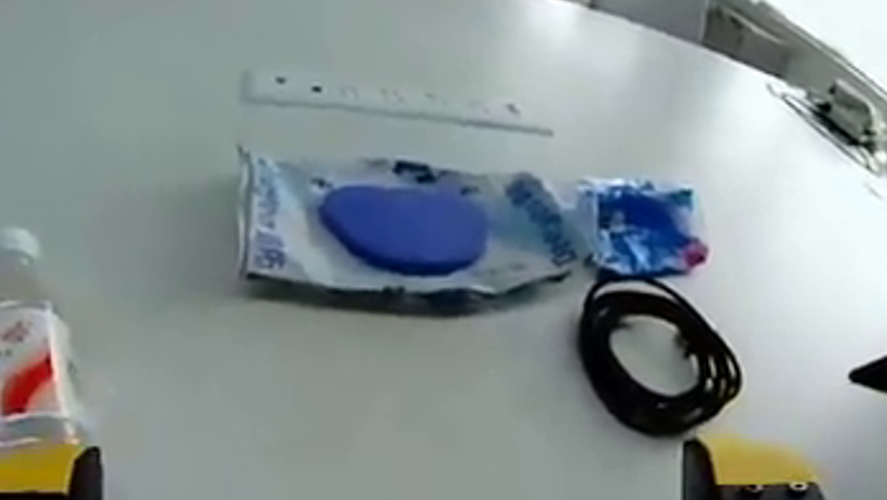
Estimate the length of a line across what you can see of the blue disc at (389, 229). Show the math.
Real span ≈ 10.3 cm
Opposite edges: (324, 226), (487, 234)
Span in the image = √((487 - 324)² + (234 - 226)²) = 163 px
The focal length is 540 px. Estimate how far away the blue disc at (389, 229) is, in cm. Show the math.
Distance from the camera = focal length · real span / span in the image = 540 · 10.3 / 163 = 34.1 cm
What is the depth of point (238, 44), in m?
0.503
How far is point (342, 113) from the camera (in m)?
0.438
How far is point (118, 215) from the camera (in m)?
0.288
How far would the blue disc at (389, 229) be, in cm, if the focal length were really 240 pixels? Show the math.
Distance from the camera = focal length · real span / span in the image = 240 · 10.3 / 163 = 15.2 cm
